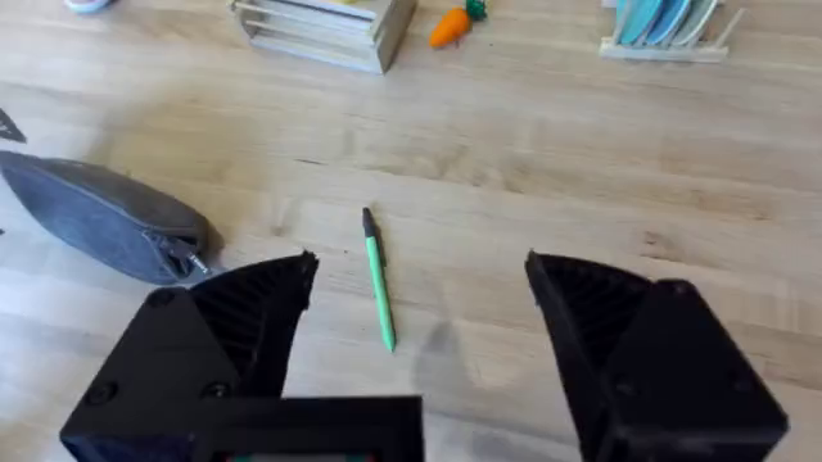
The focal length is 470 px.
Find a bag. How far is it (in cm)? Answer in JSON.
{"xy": [116, 218], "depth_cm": 43.9}
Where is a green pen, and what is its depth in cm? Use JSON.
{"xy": [373, 232], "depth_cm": 47.7}
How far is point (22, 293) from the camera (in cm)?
52.1
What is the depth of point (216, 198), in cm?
52.5
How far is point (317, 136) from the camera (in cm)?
53.2
